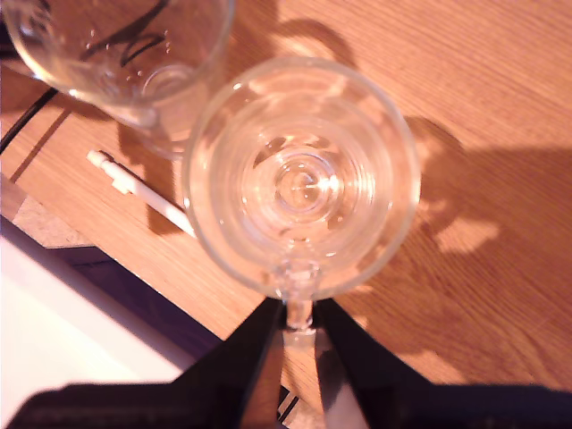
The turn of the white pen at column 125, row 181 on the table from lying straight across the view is 34°.
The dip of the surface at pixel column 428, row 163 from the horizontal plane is 0°.
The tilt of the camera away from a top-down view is 8°.
